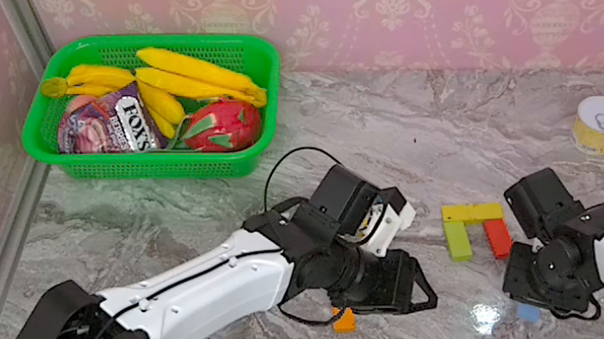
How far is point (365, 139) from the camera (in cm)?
115.3
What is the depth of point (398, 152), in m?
1.135
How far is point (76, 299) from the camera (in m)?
0.489
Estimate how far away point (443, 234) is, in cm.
102.3
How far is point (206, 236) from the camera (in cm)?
103.0
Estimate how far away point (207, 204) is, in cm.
106.7
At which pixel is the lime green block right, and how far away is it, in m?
(455, 219), 1.033 m
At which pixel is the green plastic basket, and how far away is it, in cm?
(44, 127), 107.5 cm
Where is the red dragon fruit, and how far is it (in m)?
(219, 125), 1.053 m
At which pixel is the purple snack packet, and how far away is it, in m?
(121, 123), 1.074 m
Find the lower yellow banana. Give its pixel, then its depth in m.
(165, 115), 1.113 m
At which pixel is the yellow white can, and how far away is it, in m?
(598, 119), 1.099 m
